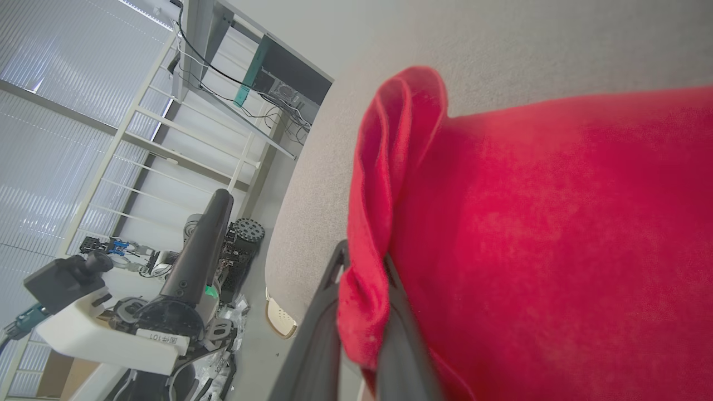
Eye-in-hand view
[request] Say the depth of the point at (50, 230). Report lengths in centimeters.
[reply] Close to 137.4 centimeters.
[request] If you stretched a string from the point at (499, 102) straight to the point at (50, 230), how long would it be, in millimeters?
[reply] Roughly 2076 millimeters in a straight line.
